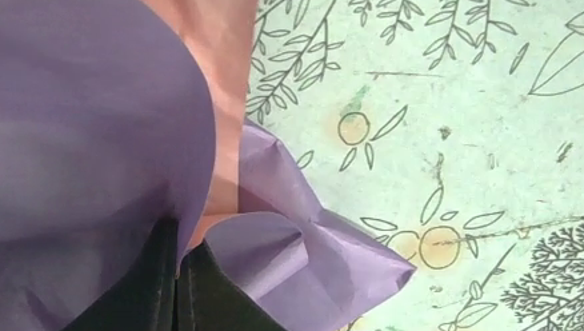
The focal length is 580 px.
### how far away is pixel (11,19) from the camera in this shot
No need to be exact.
roughly 13 centimeters

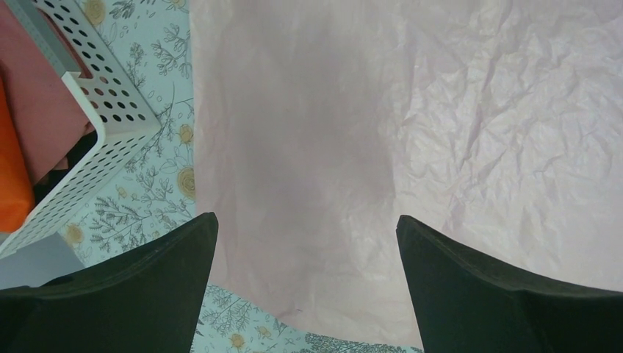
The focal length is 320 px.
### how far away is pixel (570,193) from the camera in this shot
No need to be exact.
roughly 25 centimeters

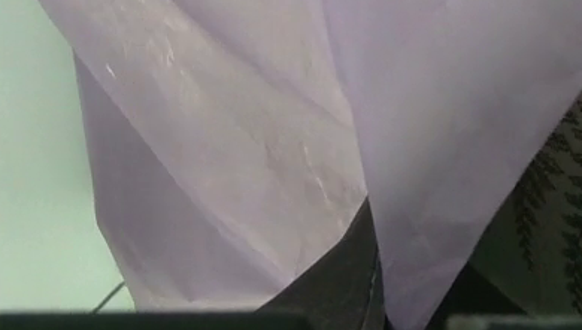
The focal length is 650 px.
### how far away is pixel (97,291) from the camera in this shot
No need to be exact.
roughly 85 centimeters

